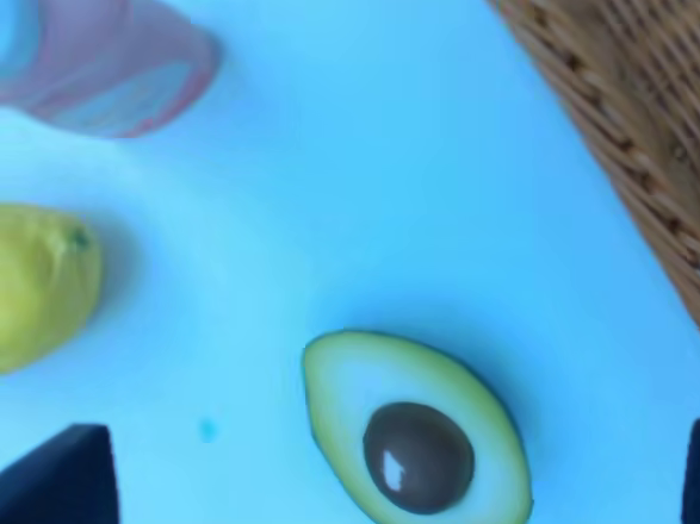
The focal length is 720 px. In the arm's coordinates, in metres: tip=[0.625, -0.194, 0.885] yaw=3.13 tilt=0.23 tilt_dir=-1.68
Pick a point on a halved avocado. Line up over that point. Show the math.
Halved avocado: pixel (420, 443)
Going straight down, the gripper lands at: (383, 290)
Gap right in the image ≈ 0.010 m
Gap up in the image ≈ -0.042 m
Image right, in the arm's axes = (cos(yaw), sin(yaw)) = (cos(3.13), sin(3.13)) = (-1.000, 0.012)
Image up, in the arm's axes = (-sin(yaw), cos(yaw)) = (-0.012, -1.000)
Move = gap right · image right + gap up · image up = 0.010 · (-1.000, 0.012) + (-0.042) · (-0.012, -1.000) = (-0.009, 0.042) m
New position = tip + move = (0.625, -0.194) + (-0.009, 0.042) = (0.616, -0.152) m
Distance to move = √((-0.009)² + 0.042²) = 0.043 m
Lined up before moving (within 0.02 m)? 0.043 ≥ 0.02, so no
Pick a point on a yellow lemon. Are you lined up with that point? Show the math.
Yellow lemon: pixel (51, 256)
Going straight down, the gripper lands at: (383, 290)
Gap right in the image ≈ -0.108 m
Gap up in the image ≈ 0.018 m
Image right, in the arm's axes = (cos(yaw), sin(yaw)) = (cos(3.13), sin(3.13)) = (-1.000, 0.012)
Image up, in the arm's axes = (-sin(yaw), cos(yaw)) = (-0.012, -1.000)
Move = gap right · image right + gap up · image up = -0.108 · (-1.000, 0.012) + 0.018 · (-0.012, -1.000) = (0.108, -0.019) m
New position = tip + move = (0.625, -0.194) + (0.108, -0.019) = (0.733, -0.213) m
Distance to move = √(0.108² + (-0.019)²) = 0.110 m
Lined up (within 0.02 m)? 0.110 ≥ 0.02, so no
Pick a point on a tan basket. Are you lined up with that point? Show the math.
Tan basket: pixel (652, 68)
Going straight down, the gripper lands at: (383, 290)
Gap right in the image ≈ 0.090 m
Gap up in the image ≈ 0.078 m
Image right, in the arm's axes = (cos(yaw), sin(yaw)) = (cos(3.13), sin(3.13)) = (-1.000, 0.012)
Image up, in the arm's axes = (-sin(yaw), cos(yaw)) = (-0.012, -1.000)
Move = gap right · image right + gap up · image up = 0.090 · (-1.000, 0.012) + 0.078 · (-0.012, -1.000) = (-0.091, -0.077) m
New position = tip + move = (0.625, -0.194) + (-0.091, -0.077) = (0.534, -0.271) m
Distance to move = √((-0.091)² + (-0.077)²) = 0.119 m
Lined up (within 0.02 m)? 0.119 ≥ 0.02, so no
